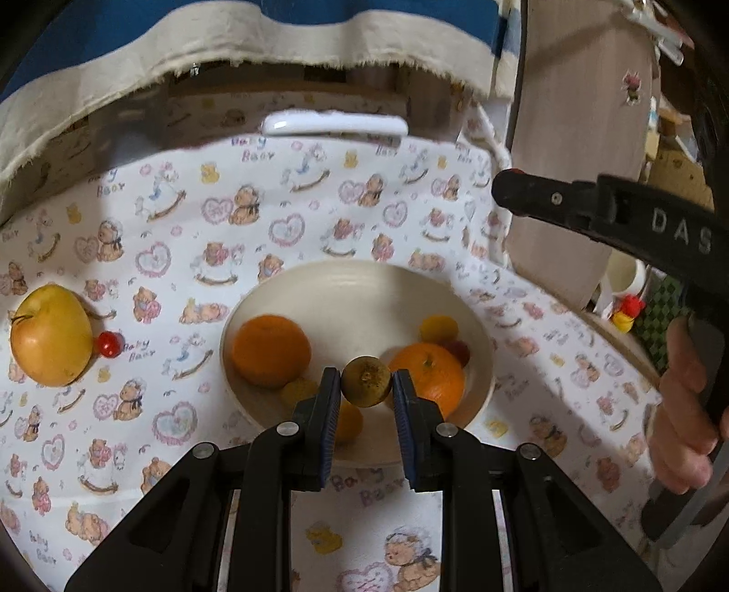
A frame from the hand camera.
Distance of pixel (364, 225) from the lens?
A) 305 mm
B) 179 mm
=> A
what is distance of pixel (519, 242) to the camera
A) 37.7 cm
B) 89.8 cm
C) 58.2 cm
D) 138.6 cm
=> A
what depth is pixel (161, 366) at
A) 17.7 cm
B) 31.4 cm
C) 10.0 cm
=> A
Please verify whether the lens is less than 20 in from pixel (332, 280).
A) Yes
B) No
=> A
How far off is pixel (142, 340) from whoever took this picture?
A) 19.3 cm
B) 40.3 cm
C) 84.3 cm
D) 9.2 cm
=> A
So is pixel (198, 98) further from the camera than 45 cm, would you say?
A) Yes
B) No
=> B
